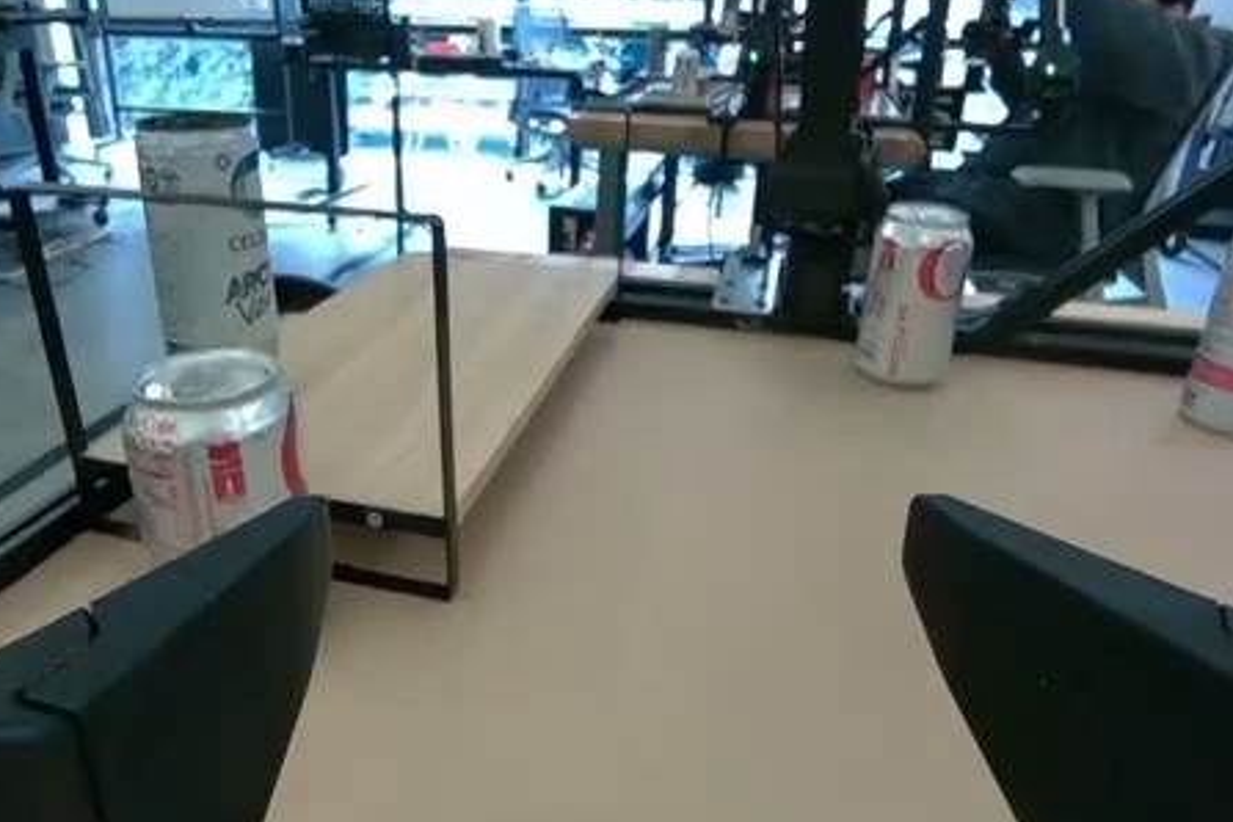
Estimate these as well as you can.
To end up at the tall white can seen at (194, 147), should the red-and-white can seen at (919, 263) be nudged left or right?

left

Would a 0.1 m gap between the fingers be wide enough for the red-and-white can seen at (919, 263)?

Yes

Which way, closer to the camera or farther from it, must the tall white can seen at (194, 147) be carried to arrive at the red-and-white can seen at (919, 263)?

farther

